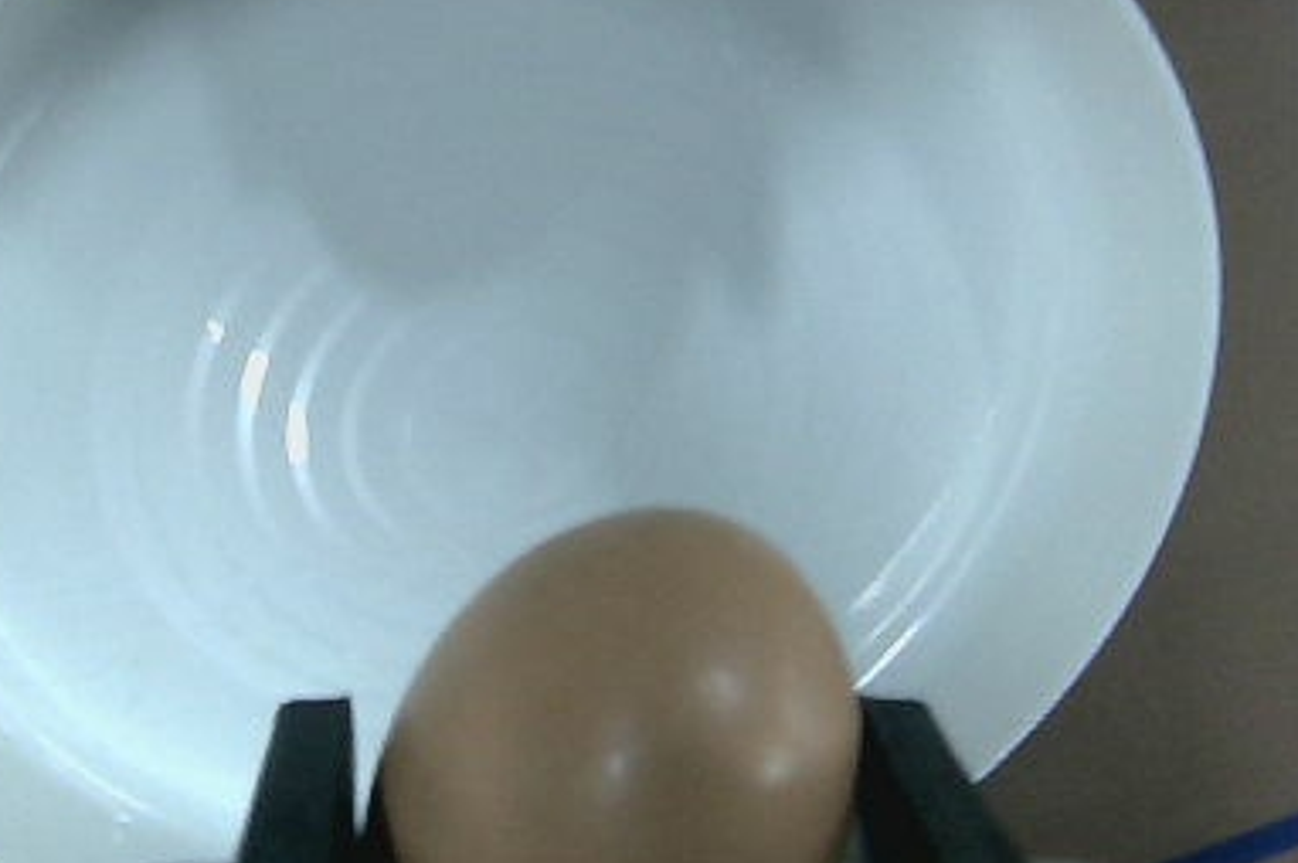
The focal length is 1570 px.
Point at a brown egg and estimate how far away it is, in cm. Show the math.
Location: (616, 772)
Opposite edges: (377, 774), (843, 832)
Apparent size = sqrt((843 - 377)^2 + (832 - 774)^2) = 470 px
Real size ≈ 4.2 cm
Depth = focal length * real size / apparent size = 1570 * 4.2 / 470 = 14.0 cm
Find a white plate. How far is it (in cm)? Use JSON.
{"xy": [511, 144], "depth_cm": 19.4}
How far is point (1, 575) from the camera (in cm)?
20.7
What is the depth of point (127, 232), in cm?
19.0
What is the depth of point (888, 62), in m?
0.20
